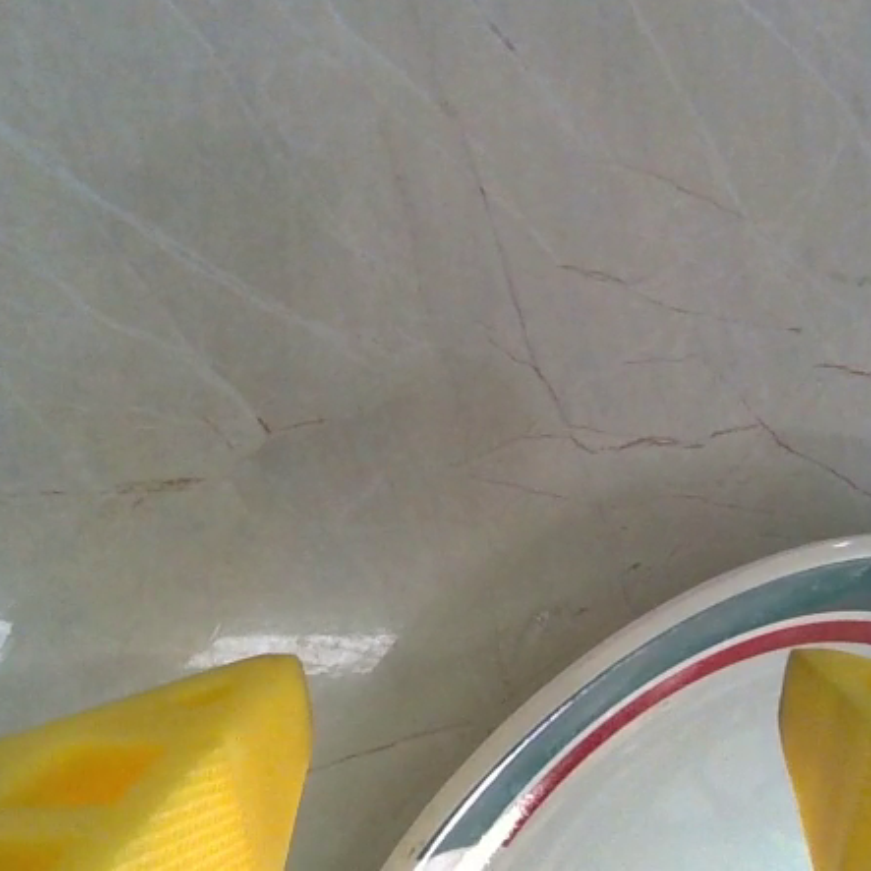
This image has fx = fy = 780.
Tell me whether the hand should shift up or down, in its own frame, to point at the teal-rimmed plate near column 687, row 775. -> down
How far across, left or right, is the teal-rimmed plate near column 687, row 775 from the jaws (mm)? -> right: 26 mm
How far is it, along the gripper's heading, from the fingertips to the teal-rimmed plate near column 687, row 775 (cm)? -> 2.7 cm
